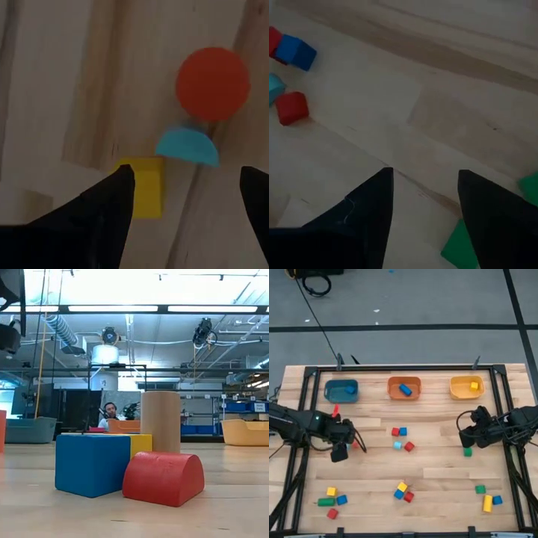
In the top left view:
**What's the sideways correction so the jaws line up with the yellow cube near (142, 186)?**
left by 2.6 centimeters

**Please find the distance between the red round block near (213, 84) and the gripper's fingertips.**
4.3 centimeters

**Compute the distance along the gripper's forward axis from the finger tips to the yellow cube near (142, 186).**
2.5 centimeters

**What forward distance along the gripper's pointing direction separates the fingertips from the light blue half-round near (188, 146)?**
2.9 centimeters

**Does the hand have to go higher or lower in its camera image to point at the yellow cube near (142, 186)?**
down

